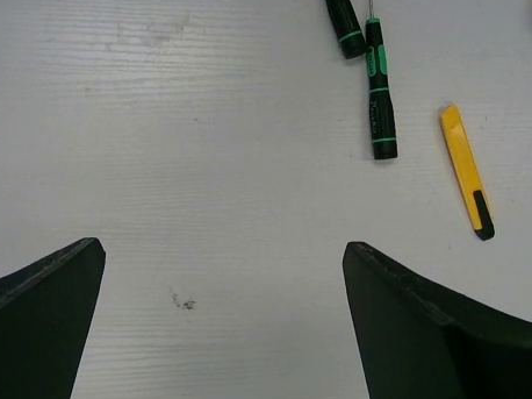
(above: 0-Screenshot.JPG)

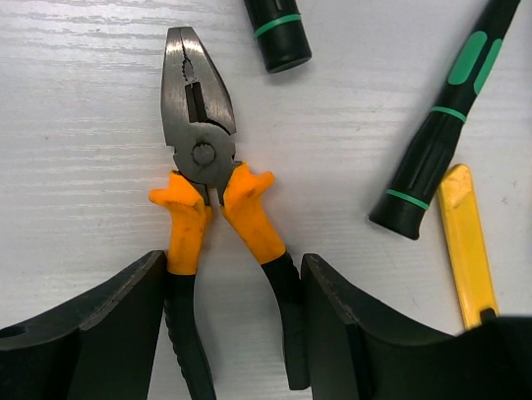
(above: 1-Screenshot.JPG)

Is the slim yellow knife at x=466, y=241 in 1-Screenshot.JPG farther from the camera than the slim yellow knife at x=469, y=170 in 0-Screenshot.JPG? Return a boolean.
False
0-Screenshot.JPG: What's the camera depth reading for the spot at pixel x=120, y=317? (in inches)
12.2
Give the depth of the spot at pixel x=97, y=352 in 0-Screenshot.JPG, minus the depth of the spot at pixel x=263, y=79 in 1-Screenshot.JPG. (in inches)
6.6
